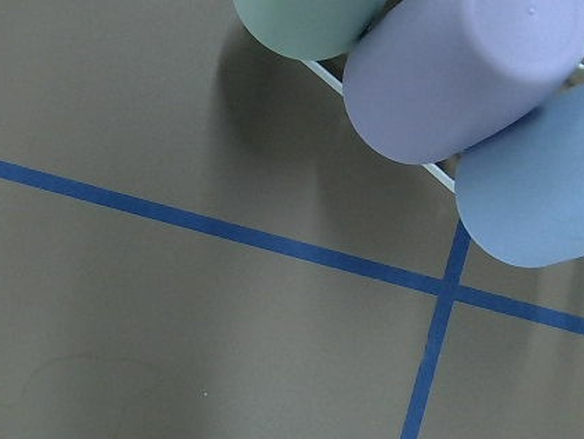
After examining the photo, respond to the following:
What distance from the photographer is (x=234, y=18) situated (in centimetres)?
38.6

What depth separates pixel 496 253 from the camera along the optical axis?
1.030ft

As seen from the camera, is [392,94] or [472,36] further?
[392,94]

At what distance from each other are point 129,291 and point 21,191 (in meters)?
0.087

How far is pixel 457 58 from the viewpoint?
0.237 metres

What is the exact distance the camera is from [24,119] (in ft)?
1.235

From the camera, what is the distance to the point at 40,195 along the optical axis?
0.374 meters

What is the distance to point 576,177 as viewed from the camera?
0.802 feet

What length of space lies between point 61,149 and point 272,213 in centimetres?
13.1

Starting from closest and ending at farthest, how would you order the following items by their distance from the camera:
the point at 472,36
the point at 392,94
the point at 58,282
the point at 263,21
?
1. the point at 472,36
2. the point at 392,94
3. the point at 263,21
4. the point at 58,282

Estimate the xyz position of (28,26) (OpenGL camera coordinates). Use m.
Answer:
(-0.158, 0.115, -0.380)

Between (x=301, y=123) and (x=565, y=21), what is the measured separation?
17.7cm

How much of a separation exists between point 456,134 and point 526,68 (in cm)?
5.0

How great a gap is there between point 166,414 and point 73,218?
12.8cm

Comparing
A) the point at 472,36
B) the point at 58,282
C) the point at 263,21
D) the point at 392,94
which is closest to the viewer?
the point at 472,36

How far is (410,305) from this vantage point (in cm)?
38.1

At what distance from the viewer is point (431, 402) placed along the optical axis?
378 millimetres

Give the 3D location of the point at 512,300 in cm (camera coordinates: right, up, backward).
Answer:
(13.2, -4.9, -38.4)

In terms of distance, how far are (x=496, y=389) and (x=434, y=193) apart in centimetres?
12.3

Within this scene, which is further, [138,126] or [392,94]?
[138,126]

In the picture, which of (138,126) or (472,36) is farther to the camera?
(138,126)

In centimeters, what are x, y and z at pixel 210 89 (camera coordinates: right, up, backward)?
(-4.9, 7.8, -38.3)

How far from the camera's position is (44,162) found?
1.231ft
